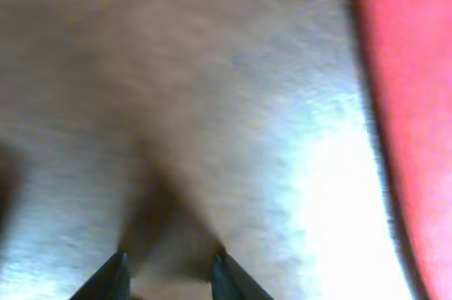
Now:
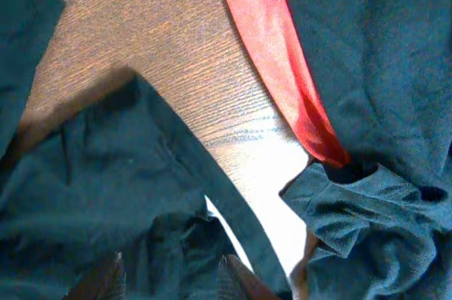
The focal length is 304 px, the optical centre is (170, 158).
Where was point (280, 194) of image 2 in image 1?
out of view
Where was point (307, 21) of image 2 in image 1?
out of view
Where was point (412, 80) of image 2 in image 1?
out of view
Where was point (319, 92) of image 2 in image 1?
out of view
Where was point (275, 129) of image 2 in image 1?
out of view
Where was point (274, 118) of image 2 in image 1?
out of view
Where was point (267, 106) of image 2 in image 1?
out of view
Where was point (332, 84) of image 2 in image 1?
out of view
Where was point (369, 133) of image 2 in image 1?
out of view
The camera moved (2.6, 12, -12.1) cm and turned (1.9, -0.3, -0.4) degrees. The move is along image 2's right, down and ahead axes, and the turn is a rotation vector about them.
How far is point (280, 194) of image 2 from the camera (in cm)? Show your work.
Same point in image 1: out of view, so can't triangulate
Depth ~ 25.7 cm
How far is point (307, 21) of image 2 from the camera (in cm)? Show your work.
Same point in image 1: out of view, so can't triangulate
Depth ~ 19.6 cm
